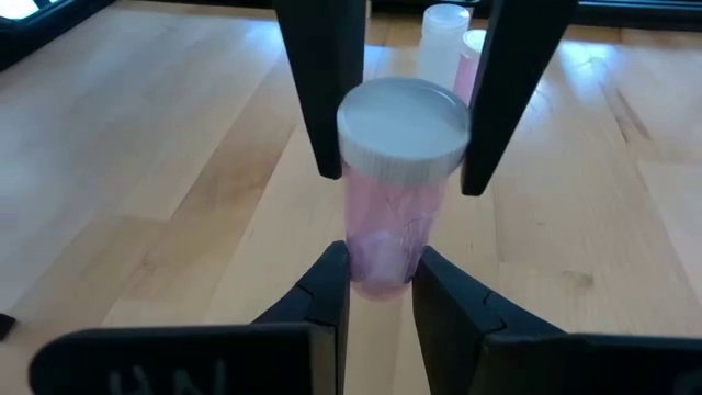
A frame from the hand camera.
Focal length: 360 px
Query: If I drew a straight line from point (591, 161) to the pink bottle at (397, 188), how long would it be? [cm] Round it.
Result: 22 centimeters
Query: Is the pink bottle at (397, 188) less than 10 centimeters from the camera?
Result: yes
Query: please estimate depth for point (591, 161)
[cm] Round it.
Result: 23 centimeters
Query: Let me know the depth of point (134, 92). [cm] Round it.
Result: 30 centimeters
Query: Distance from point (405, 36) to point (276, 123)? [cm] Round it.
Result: 18 centimeters
